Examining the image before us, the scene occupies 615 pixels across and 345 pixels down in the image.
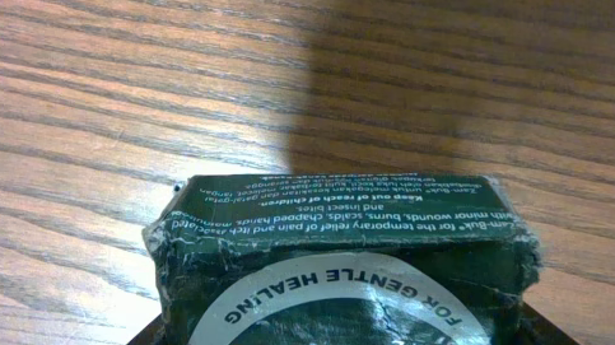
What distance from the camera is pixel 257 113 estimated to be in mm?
137

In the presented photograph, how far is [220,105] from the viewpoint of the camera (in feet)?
0.45

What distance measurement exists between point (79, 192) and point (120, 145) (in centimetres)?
2.4

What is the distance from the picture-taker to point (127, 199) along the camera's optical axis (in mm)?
150

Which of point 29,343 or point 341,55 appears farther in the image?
point 29,343

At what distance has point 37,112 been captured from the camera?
14.4 cm

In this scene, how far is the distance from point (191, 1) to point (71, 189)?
79 millimetres

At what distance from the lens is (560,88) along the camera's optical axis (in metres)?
0.13

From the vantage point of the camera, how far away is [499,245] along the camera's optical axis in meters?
0.06

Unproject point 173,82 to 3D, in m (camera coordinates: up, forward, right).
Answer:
(0.030, 0.137, -0.044)

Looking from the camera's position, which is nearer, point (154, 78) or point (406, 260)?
point (406, 260)

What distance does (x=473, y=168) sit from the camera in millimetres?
136

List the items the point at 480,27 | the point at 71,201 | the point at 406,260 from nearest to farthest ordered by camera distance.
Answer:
1. the point at 406,260
2. the point at 480,27
3. the point at 71,201

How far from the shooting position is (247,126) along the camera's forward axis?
13.9 centimetres

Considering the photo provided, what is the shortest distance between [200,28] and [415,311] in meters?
0.11

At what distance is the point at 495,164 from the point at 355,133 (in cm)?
4.8

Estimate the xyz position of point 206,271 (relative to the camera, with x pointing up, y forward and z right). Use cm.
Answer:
(-1.6, 6.6, -1.6)

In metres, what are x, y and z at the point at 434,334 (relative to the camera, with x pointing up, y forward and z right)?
(-0.026, 0.066, 0.021)

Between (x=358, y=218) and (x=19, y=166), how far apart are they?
136mm

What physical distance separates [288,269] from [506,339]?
0.124 ft

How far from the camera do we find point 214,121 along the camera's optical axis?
5.49 inches

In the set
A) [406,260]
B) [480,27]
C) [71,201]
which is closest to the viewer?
[406,260]

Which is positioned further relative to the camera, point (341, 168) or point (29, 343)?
point (29, 343)
